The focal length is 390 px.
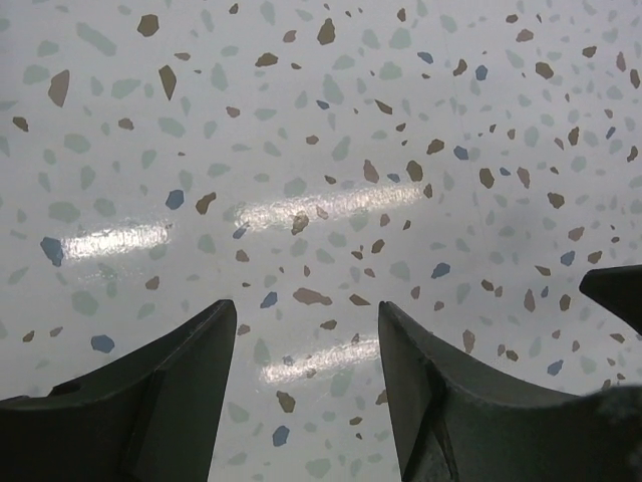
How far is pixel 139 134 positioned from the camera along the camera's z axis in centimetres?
28.8

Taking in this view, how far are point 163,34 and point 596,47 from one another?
0.414 meters

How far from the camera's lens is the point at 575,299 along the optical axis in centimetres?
36.8

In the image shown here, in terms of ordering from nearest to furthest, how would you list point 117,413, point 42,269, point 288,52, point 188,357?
1. point 117,413
2. point 188,357
3. point 42,269
4. point 288,52

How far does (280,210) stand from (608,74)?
367 millimetres

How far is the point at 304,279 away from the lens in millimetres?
309

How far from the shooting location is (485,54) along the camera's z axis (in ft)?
1.190

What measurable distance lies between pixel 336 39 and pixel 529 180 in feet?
0.712

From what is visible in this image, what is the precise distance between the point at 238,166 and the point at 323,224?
0.264 feet

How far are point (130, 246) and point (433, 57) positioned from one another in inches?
11.81

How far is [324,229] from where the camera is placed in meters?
0.316

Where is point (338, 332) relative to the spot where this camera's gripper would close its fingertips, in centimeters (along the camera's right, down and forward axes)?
(1.7, 4.6, 16.5)

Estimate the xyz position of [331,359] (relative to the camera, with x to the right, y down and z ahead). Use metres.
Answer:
(0.003, 0.092, 0.310)

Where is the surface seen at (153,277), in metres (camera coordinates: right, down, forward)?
(-0.126, 0.024, 0.283)

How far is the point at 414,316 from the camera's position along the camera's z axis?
0.329 m

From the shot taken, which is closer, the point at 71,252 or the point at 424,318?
the point at 71,252

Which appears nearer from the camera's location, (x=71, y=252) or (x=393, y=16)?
(x=71, y=252)

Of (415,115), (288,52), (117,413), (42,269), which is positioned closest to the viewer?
(117,413)

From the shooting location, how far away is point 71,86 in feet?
0.916

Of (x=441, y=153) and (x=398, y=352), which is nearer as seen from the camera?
(x=398, y=352)

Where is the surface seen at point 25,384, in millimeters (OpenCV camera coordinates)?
(-203, 94, 260)

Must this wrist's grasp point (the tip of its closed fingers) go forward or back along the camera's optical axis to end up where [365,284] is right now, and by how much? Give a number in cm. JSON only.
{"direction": "forward", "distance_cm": 17.3}

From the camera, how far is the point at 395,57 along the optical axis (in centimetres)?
34.1

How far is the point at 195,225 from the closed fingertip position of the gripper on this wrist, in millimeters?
175

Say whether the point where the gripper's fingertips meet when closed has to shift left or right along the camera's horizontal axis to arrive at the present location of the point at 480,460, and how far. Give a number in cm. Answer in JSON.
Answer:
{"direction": "right", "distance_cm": 3.1}

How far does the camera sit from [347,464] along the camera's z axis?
30.7cm

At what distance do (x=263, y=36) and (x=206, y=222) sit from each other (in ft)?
0.518
